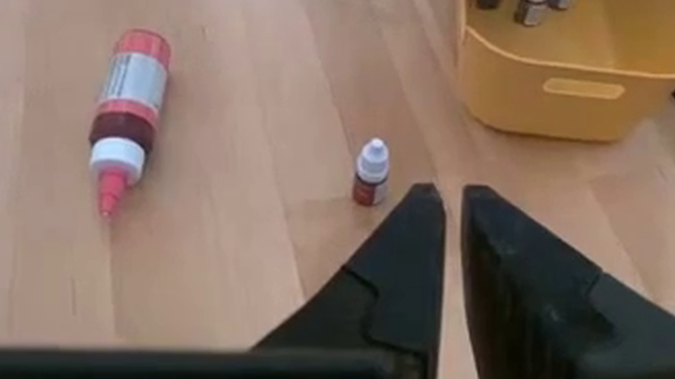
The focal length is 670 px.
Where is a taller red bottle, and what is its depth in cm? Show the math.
Location: (126, 122)
Opposite edges: (97, 115), (154, 131)
Apparent size = √((154 - 97)² + (131 - 115)²) = 59 px
Physical size ≈ 3.2 cm
Distance = focal length × physical size / apparent size = 670 × 3.2 / 59 = 36.3 cm
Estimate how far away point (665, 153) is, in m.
0.44
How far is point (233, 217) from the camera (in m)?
0.37
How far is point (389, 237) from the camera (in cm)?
8.4
